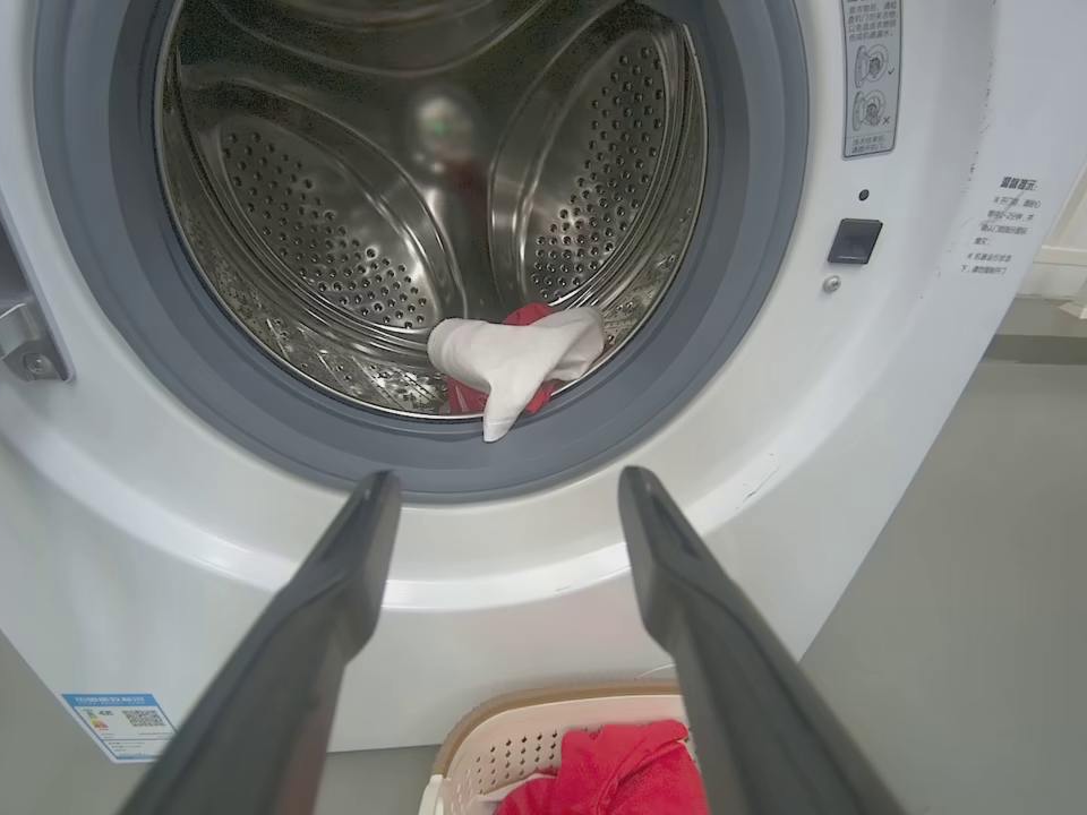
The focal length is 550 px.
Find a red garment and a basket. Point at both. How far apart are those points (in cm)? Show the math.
Red garment: at (625, 773), depth ≈ 39.8 cm
Basket: at (504, 739), depth ≈ 42.4 cm
Offset in the image plane ≈ 8.9 cm
Depth offset = 42.4 − 39.8 = 2.6 cm
Total distance = √(offset in the image plane² + depth offset²) = √(8.9² + 2.6²) = 9.3 cm
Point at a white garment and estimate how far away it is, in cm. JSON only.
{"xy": [499, 358], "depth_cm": 38.8}
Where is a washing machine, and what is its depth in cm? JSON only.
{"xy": [207, 386], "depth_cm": 28.8}
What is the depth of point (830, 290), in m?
0.289
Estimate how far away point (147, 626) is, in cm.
36.4
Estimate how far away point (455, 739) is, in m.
0.383
